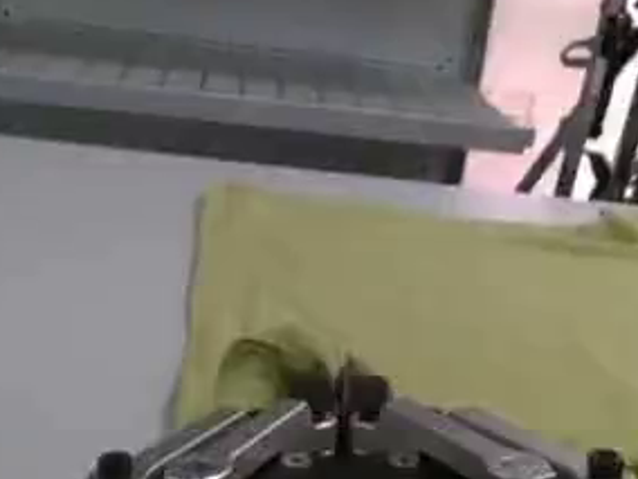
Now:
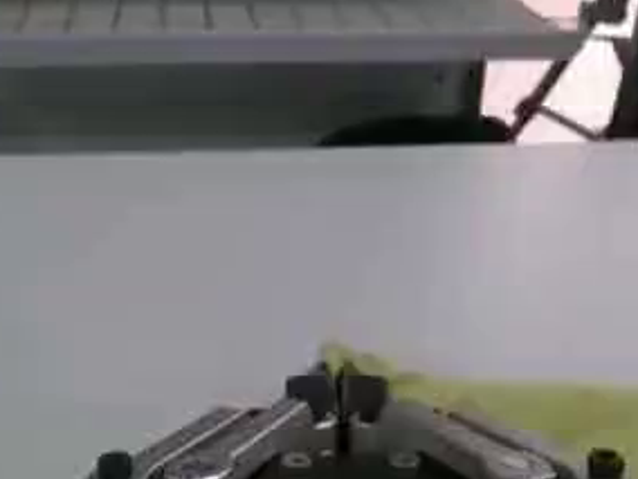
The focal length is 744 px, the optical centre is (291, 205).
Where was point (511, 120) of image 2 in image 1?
hidden
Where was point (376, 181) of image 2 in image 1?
[253, 188]
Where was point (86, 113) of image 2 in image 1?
hidden
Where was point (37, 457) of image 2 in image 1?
out of view
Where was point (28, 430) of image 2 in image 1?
out of view
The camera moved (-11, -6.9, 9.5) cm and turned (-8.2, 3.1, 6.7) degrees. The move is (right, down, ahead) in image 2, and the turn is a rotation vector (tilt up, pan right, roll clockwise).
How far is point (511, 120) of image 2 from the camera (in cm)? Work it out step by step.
In image 1: hidden, so can't triangulate
Depth by eye ≈ 145.0 cm
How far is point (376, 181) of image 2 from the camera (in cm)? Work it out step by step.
In image 1: (253, 188)
Lens distortion: small
Corrected for the turn = (253, 188) rotated by (8.2, -3.1, -6.7) degrees = (204, 87)
Parallax in x = 204 - 376 = -172 px
Pixels from centre = 204 - 291 = -87 px
Depth = (focal length · move right - pixels from centre · move ahead) / parallax = (744 · (-11) - (-87) · 9.5) / (-172) = (-8184 - (-826.5)) / (-172) = -7357.5 / (-172) = 42.8 cm
